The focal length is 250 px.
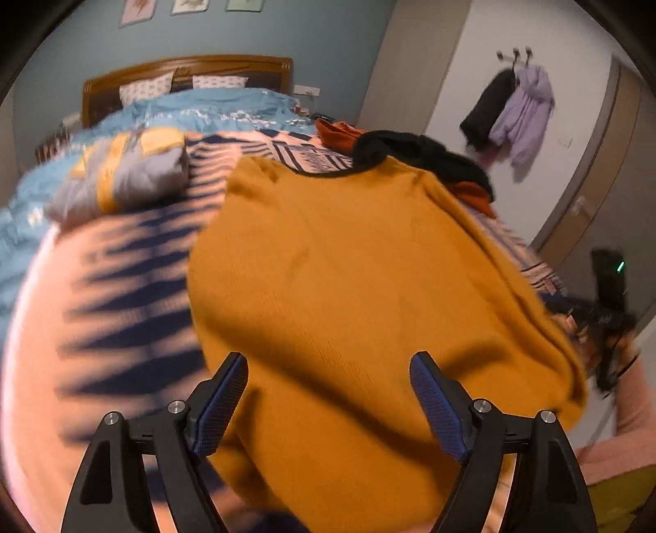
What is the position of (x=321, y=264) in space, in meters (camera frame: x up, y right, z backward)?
(0.018, -0.006, -0.202)

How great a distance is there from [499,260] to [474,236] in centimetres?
5.4

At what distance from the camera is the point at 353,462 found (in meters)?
0.117

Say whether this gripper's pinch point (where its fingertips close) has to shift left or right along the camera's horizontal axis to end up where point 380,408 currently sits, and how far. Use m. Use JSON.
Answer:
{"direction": "right", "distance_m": 0.029}

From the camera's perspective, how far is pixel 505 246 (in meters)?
0.433

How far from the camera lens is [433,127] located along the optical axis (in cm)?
157.1

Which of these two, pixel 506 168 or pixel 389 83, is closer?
pixel 506 168

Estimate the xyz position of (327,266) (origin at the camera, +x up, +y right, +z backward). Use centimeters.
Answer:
(1.6, -0.1, -20.2)

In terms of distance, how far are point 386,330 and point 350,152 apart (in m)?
0.411

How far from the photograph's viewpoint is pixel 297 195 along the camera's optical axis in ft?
0.948

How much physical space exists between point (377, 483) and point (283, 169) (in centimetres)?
37.8

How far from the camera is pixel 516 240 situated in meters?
0.483

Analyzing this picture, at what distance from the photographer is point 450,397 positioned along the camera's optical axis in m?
0.078

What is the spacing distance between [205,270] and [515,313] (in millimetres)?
303

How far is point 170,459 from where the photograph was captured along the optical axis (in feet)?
0.152

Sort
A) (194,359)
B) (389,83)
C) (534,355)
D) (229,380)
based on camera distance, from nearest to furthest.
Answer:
(229,380) < (194,359) < (534,355) < (389,83)

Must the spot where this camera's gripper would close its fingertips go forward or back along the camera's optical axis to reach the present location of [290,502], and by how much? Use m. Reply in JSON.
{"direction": "back", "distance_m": 0.034}

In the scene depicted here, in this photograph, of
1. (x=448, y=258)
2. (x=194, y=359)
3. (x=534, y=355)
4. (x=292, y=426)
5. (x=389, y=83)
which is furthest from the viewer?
(x=389, y=83)

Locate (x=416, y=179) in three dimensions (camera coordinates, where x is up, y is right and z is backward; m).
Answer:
(0.188, 0.153, -0.398)

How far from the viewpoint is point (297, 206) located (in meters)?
0.263

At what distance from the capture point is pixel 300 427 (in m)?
0.127

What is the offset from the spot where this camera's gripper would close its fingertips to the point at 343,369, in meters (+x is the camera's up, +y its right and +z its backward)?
(-0.013, 0.009, -0.010)

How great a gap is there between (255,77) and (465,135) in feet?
5.432

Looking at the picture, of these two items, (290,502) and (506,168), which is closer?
(290,502)

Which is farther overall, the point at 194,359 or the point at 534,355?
the point at 534,355

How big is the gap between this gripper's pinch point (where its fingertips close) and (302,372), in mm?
26

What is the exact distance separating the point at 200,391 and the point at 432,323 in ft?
0.566
